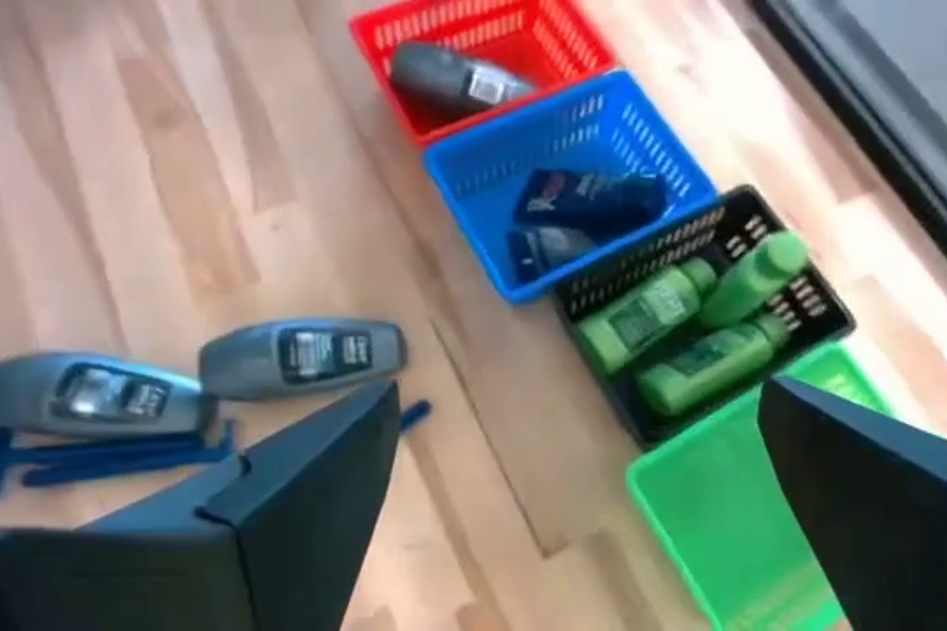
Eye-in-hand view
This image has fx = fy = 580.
(1) Between saying the black tray located at (x=797, y=307) is on the photo's right and saying it is on the photo's left, which is accurate, the first or the second?
Options: the second | the first
Solution: the first
(2) Would a small rightward shift of the gripper, as seen by the wrist camera, take it toward or away from the grey tube?
Options: away from | toward
Solution: away from
(3) Which side of the gripper, left or right, faces toward the grey tube in the camera image?
Options: right | left
Solution: left
